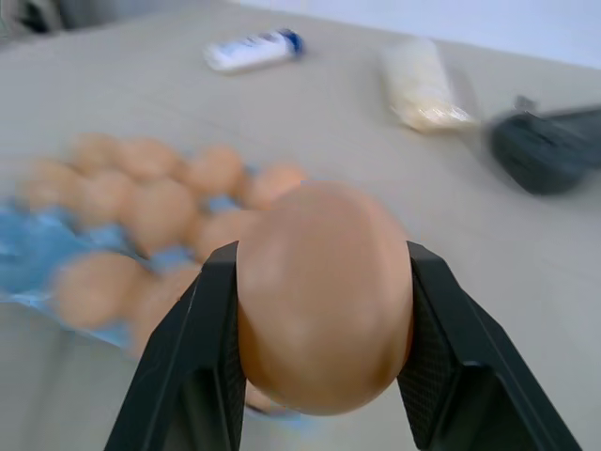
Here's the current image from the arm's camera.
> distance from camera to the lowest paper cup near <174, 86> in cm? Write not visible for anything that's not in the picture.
not visible
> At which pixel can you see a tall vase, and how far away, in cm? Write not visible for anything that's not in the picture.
not visible
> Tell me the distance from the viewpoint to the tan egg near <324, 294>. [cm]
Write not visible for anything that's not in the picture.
About 6.5cm.
